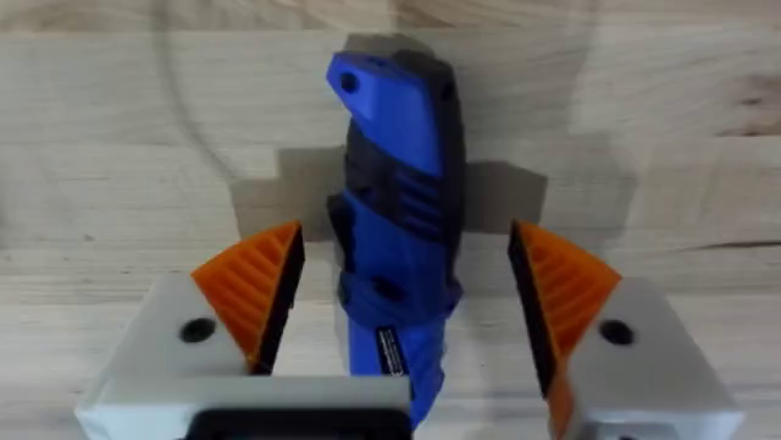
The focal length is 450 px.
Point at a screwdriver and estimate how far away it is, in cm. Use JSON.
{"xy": [397, 159], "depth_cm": 15.6}
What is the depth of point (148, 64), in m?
0.172
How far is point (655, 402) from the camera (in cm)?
9.4
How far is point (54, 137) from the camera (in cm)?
18.8
